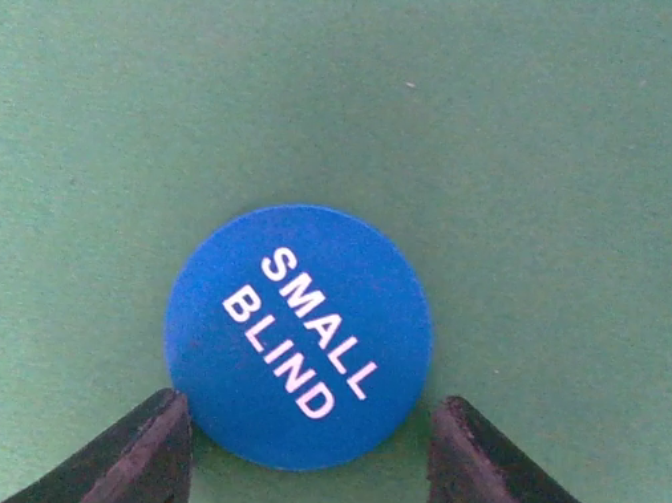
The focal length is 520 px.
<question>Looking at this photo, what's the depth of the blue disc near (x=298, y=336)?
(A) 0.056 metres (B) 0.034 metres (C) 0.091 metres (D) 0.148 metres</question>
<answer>(C) 0.091 metres</answer>
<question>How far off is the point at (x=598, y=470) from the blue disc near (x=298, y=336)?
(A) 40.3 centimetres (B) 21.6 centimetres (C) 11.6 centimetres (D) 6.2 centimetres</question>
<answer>(D) 6.2 centimetres</answer>
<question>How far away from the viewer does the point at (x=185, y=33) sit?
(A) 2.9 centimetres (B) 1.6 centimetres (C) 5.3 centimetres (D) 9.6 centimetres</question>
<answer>(D) 9.6 centimetres</answer>
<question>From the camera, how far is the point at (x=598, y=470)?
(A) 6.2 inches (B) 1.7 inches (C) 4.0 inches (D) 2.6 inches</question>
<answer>(C) 4.0 inches</answer>
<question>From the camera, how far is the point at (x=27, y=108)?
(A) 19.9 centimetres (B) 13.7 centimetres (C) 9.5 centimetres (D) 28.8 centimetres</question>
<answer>(C) 9.5 centimetres</answer>
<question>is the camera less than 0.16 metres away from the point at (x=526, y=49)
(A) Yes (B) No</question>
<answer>(A) Yes</answer>
